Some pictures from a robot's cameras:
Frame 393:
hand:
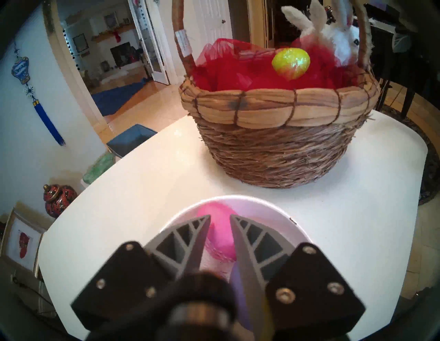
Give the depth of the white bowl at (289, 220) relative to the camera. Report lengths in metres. 0.13 m
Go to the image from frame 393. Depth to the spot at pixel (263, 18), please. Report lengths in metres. 3.07 m
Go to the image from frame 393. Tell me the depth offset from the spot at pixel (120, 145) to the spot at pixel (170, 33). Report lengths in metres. 1.16 m
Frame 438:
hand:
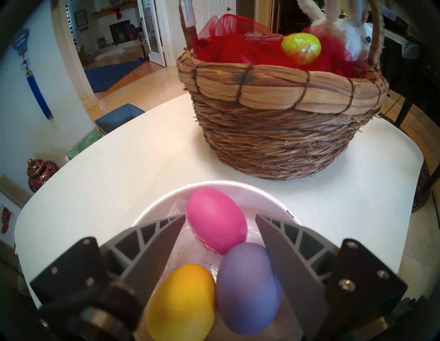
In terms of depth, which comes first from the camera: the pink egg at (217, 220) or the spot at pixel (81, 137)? The pink egg at (217, 220)
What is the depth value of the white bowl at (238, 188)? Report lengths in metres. 0.14 m
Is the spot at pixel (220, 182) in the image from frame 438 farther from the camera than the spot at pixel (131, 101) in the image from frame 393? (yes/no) No
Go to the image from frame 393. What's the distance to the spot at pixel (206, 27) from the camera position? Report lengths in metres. 2.41 m
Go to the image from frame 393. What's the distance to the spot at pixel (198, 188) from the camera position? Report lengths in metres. 0.24 m
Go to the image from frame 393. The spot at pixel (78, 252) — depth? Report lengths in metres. 0.19 m
